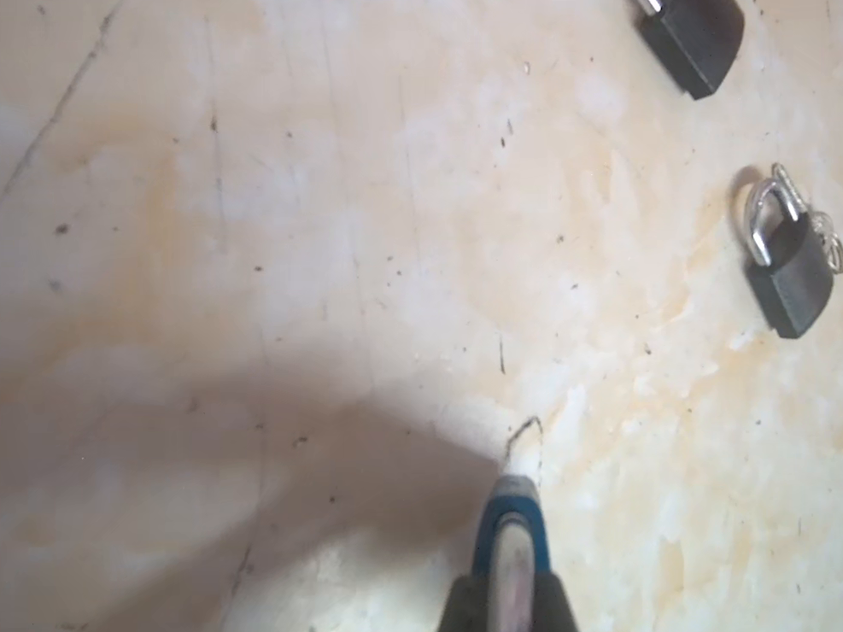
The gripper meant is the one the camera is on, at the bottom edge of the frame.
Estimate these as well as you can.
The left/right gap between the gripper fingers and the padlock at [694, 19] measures 5.6 cm right.
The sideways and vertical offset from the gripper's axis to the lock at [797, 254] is 10.0 cm right and 0.8 cm up.
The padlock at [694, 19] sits 16.5 cm from the camera.
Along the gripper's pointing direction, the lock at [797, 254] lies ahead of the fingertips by 11.5 cm.
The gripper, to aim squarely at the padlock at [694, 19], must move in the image up.
